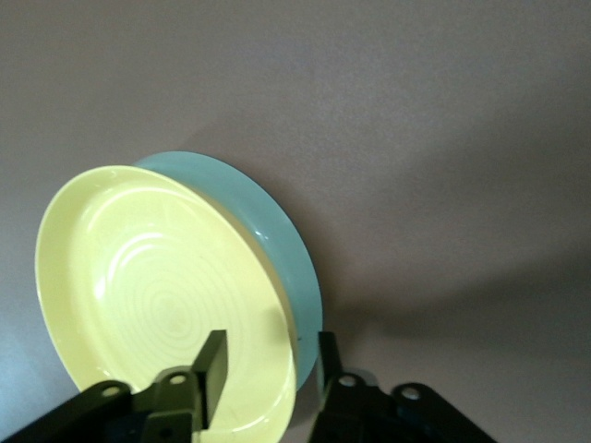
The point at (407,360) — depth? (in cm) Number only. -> 18.8
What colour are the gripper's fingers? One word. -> Black
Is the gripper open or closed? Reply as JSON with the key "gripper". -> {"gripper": "open"}
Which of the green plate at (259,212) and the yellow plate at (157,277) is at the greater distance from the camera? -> yellow plate
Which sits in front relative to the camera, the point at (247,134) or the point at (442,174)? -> point at (442,174)
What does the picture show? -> A black gripper reaches toward a pale yellow plate overlapping a blue-green one on a plain grey surface.
